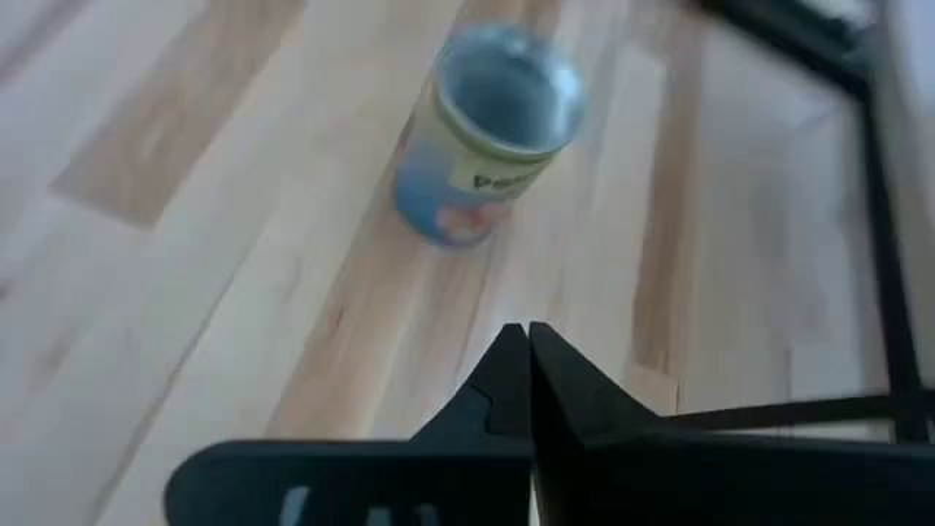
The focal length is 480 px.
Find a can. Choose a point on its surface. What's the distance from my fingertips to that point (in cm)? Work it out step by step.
Where the fingertips would meet: at (519, 345), depth ≈ 10.9 cm
Can: at (498, 119), depth ≈ 20.2 cm
Forward = object depth - fingertip depth = 20.2 - 10.9 = 9.3 cm
Right of the fingertips ≈ 0.0 cm
Down from the fingertips ≈ -8.1 cm
Straight-line distance = sqrt(forward^2 + right^2 + down^2) = sqrt(9.3^2 + 0.0^2 + (-8.1)^2) = 12.3 cm
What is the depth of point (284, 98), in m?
0.271
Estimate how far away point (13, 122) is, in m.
0.221
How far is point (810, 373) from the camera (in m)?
0.333
